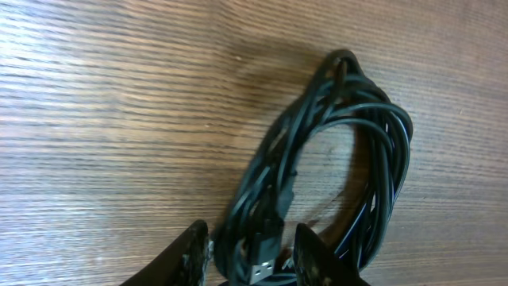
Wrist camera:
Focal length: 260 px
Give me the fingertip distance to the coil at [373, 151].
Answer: 8.2 cm
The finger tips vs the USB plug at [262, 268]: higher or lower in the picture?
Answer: higher
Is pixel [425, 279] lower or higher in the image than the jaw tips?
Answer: lower
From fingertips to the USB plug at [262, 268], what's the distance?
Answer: 2.6 cm
